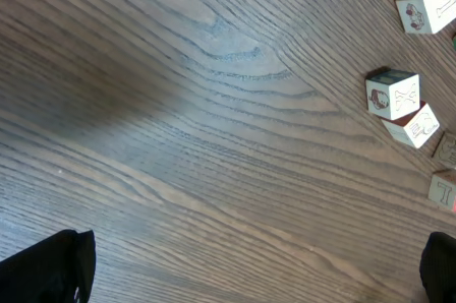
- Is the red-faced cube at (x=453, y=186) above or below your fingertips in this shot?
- above
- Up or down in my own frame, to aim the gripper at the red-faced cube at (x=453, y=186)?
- down
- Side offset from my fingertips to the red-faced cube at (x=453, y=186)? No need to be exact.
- right 21 cm
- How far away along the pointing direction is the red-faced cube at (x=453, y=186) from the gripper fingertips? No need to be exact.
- 20 cm
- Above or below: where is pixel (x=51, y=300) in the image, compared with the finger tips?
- below
